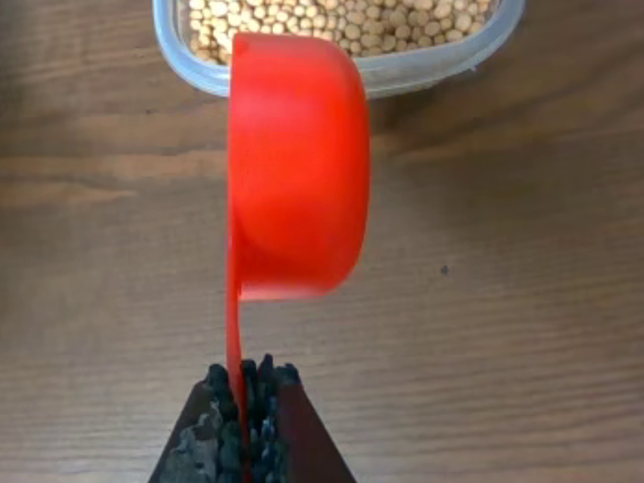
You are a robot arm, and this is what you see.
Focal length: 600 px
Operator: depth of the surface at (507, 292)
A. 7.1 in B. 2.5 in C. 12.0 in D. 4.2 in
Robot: C.
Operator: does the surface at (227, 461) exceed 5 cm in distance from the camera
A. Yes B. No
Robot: A.
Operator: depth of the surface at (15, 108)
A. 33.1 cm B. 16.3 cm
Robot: A.
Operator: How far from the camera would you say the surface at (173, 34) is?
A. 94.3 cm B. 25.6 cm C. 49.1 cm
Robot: B.
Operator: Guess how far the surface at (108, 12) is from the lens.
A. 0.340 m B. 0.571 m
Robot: A.
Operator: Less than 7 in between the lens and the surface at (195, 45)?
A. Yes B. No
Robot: B.
